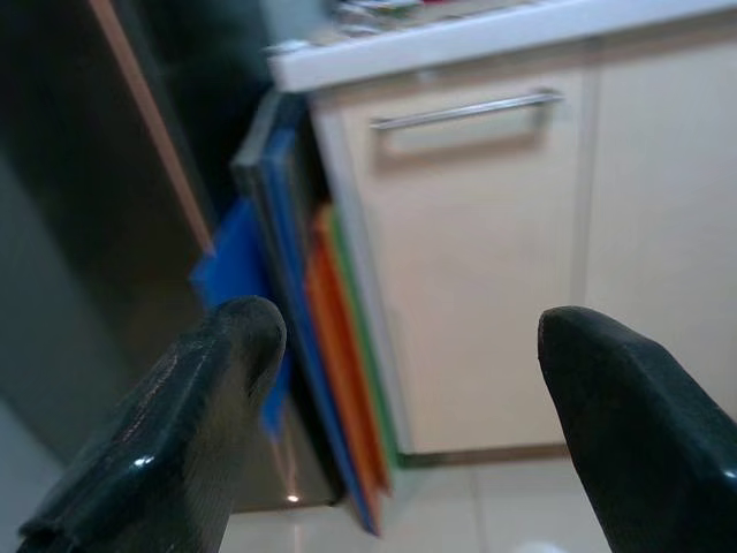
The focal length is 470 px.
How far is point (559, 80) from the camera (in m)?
0.510
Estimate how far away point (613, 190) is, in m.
0.577
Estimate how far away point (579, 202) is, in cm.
58.7
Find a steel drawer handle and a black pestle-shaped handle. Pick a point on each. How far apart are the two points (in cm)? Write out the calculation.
Steel drawer handle: pixel (544, 97), depth ≈ 51.8 cm
Black pestle-shaped handle: pixel (200, 426), depth ≈ 6.2 cm
Difference in the image plane ≈ 30.8 cm
Depth difference = 51.8 - 6.2 = 45.6 cm
Total distance = sqrt(difference in the image plane^2 + depth difference^2) = sqrt(30.8^2 + 45.6^2) = 55.0 cm
